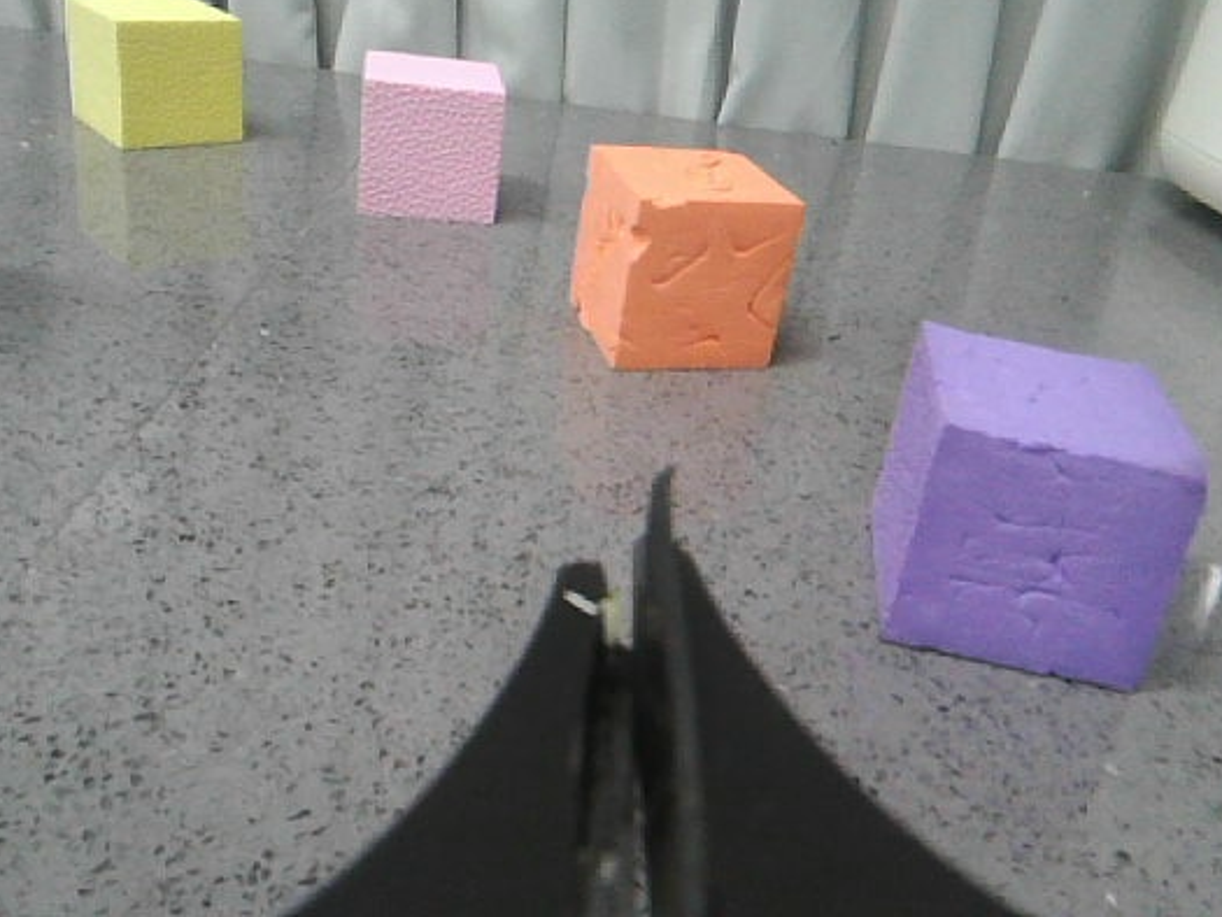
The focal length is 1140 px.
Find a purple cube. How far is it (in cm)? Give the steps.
Location: (1046, 480)
Endpoints: (881, 474), (1190, 540)
Size in the image = √((1190 - 881)² + (540 - 474)²) = 316 px
Physical size ≈ 7.5 cm
Depth = focal length · physical size / size in the image = 1140 · 7.5 / 316 = 27.1 cm
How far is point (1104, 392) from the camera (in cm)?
27.8
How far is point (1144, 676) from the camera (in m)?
0.27
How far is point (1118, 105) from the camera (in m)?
0.74
